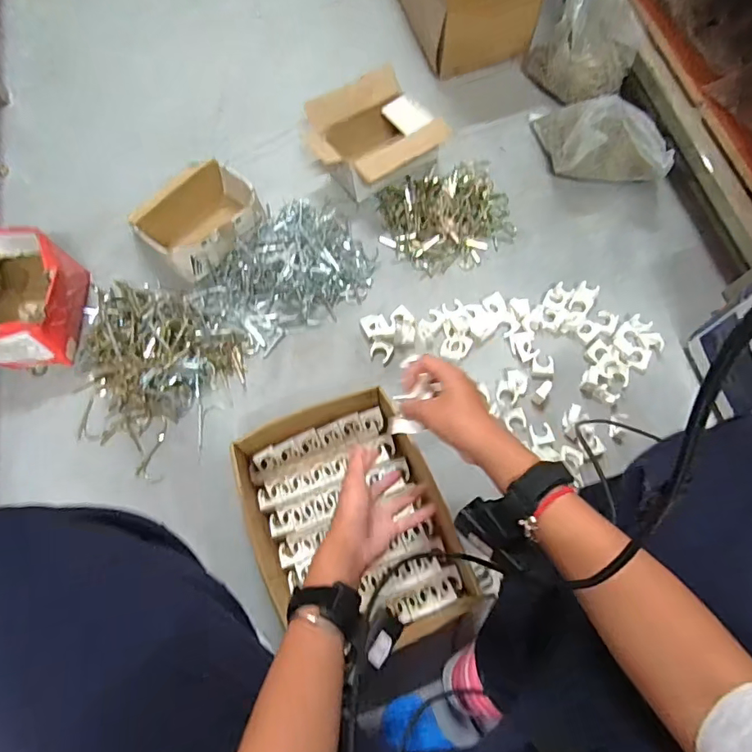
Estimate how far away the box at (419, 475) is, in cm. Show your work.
Opposite edges: (310, 407), (405, 645)
Real size ≈ 33.8 cm
Size in pixels = √((405 − 310)² + (645 − 407)²) = 256 px
Focal length ≈ 490 px
Distance = focal length × real size / size in pixels = 490 × 33.8 / 256 = 64.7 cm
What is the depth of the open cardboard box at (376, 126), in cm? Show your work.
Opposite edges: (329, 172), (442, 118)
Real size ≈ 22.1 cm
Size in pixels = √((442 − 329)² + (172 − 118)²) = 125 px
Distance = focal length × real size / size in pixels = 490 × 22.1 / 125 = 86.6 cm
